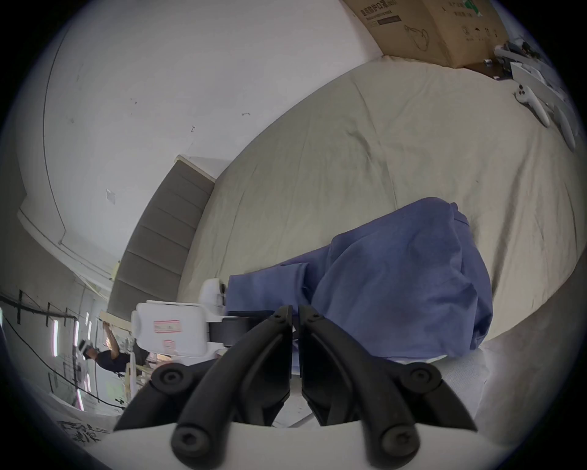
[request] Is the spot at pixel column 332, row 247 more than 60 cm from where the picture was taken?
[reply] No
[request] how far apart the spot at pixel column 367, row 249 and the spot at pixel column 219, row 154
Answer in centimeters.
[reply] 128.1 cm
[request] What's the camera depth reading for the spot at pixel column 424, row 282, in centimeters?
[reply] 14.8 cm
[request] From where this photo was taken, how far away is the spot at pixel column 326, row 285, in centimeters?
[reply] 22.1 cm
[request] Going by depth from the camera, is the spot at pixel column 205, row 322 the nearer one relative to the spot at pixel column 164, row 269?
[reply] Yes
